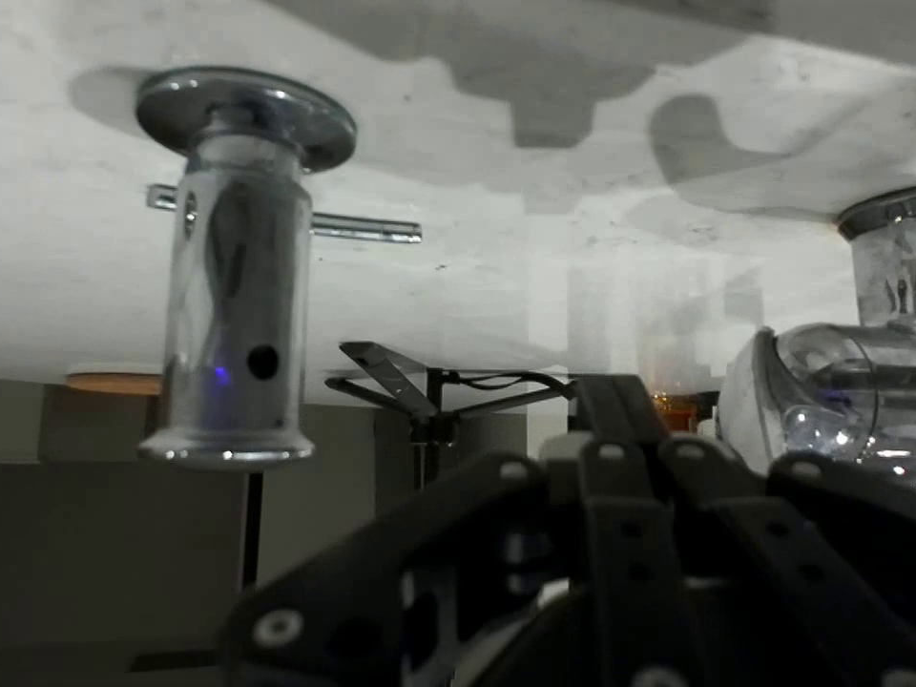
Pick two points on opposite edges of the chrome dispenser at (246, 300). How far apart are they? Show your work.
Physical size ≈ 8.3 cm
Opposite edges: (246, 69), (246, 468)
Apparent size = 468 − 69 = 399 px
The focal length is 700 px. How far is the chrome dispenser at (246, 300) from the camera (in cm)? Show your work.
Depth = focal length × physical size ÷ apparent size = 700 × 8.3 ÷ 399 = 14.6 cm
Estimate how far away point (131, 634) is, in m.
4.400
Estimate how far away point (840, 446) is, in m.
0.186
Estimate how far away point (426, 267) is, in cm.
30.4
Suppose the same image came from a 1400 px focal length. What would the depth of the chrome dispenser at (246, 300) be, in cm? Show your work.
Depth = focal length × physical size ÷ apparent size = 1400 × 8.3 ÷ 399 = 29.1 cm
